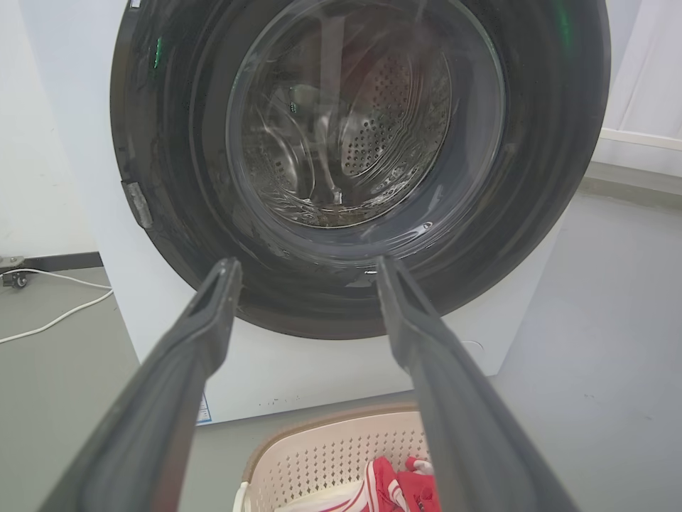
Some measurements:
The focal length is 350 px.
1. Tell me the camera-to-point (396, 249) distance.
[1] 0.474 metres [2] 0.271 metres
[1]
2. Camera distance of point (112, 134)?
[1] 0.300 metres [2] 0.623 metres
[1]
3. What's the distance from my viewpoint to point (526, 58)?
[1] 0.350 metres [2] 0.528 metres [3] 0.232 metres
[1]
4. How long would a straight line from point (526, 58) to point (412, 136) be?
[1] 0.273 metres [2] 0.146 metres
[2]
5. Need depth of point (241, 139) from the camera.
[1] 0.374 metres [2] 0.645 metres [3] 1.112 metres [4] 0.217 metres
[1]
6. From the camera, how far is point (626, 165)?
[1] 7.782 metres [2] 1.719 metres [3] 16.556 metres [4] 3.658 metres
[2]
